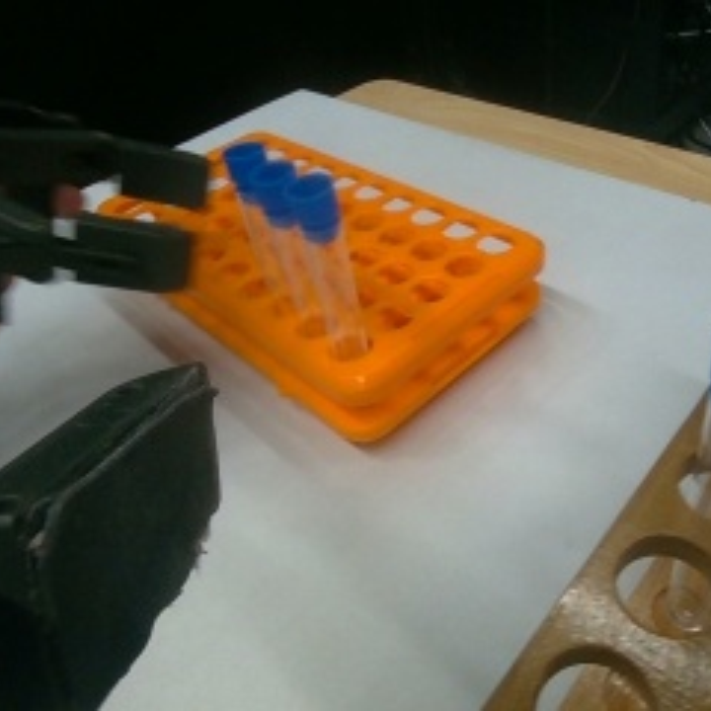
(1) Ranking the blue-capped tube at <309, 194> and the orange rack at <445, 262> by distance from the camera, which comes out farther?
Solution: The orange rack.
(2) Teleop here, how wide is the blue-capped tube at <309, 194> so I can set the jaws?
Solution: roughly 0.7 in
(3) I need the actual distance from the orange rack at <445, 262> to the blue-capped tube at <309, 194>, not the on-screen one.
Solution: About 3.8 in apart.
